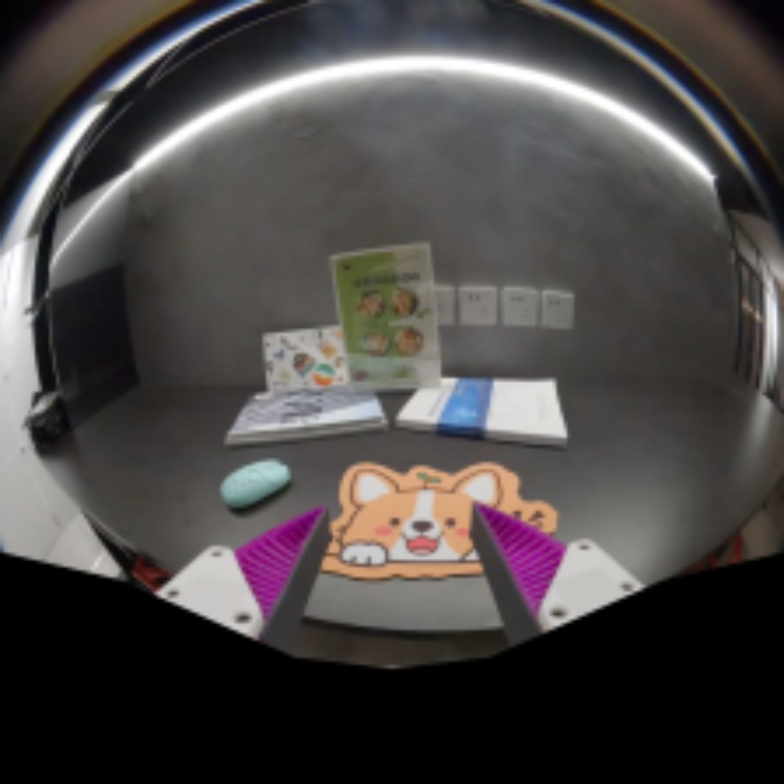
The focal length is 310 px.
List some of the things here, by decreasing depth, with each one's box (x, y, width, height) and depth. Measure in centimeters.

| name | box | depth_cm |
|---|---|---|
| white patterned card | [262, 326, 84, 66] | 72.7 |
| white wall socket | [434, 284, 21, 42] | 67.5 |
| white wall socket | [458, 287, 39, 39] | 67.3 |
| white wall socket | [500, 287, 39, 39] | 65.9 |
| white wall socket | [542, 290, 32, 39] | 64.7 |
| green menu sign | [329, 245, 112, 143] | 62.2 |
| grey patterned book | [224, 388, 164, 56] | 57.5 |
| white book with blue band | [396, 378, 171, 70] | 55.9 |
| teal computer mouse | [220, 462, 70, 46] | 36.1 |
| corgi dog mat | [322, 462, 238, 119] | 32.2 |

